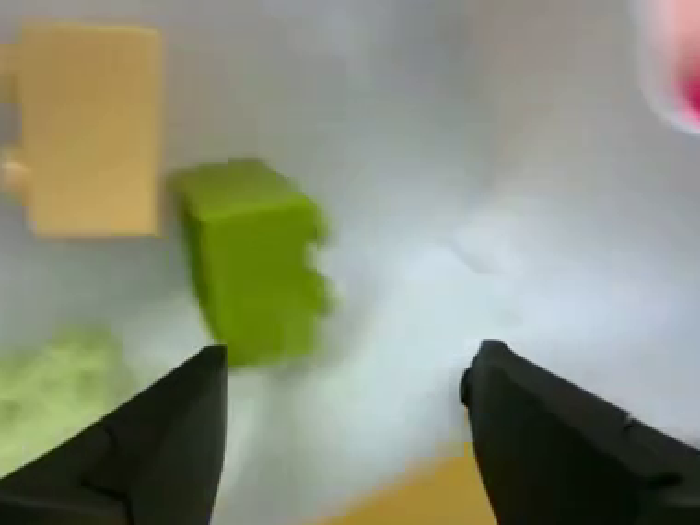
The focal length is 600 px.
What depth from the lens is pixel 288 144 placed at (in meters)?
0.132

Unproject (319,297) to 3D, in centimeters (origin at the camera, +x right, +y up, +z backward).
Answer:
(-0.6, -0.7, -12.0)

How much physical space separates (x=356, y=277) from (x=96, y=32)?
87 millimetres

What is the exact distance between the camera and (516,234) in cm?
16.7

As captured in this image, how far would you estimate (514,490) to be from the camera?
3.47 inches

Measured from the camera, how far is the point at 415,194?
0.149 meters

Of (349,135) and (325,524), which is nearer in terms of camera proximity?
(349,135)

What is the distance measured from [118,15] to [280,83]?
0.115ft

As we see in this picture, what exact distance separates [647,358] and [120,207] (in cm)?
16.8

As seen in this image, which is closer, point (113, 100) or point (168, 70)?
point (113, 100)

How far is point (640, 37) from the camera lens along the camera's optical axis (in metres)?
0.156

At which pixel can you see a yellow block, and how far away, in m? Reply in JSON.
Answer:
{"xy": [81, 129], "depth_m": 0.089}

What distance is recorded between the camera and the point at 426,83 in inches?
5.46

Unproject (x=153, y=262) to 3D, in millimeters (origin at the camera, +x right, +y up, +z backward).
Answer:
(-44, 0, -131)

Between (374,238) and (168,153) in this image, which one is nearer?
(168,153)

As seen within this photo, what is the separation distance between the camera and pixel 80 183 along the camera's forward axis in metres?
0.092

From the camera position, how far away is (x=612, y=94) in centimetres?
15.9

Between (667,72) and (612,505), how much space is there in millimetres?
133

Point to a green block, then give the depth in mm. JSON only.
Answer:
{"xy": [249, 258], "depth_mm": 110}
